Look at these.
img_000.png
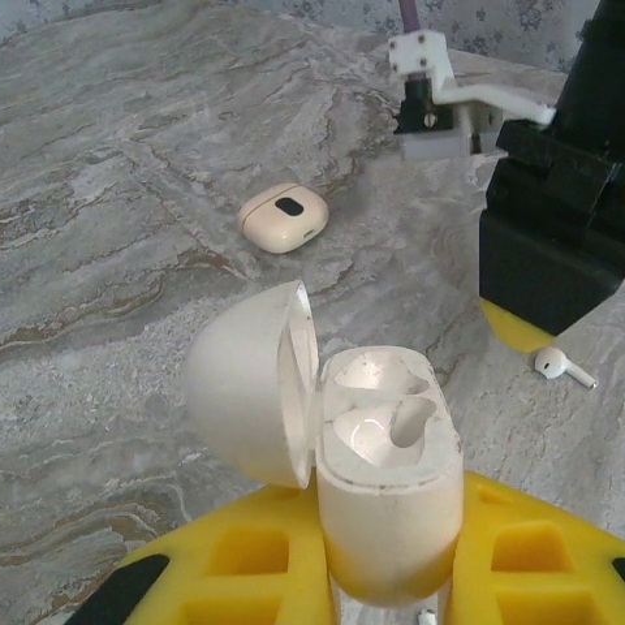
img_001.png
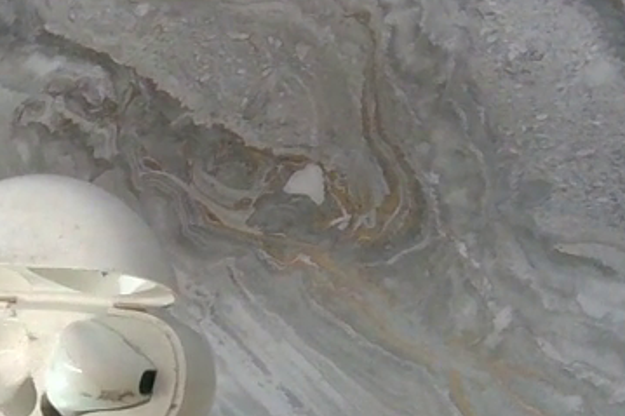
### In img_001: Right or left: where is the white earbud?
Left

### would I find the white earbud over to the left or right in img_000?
Right

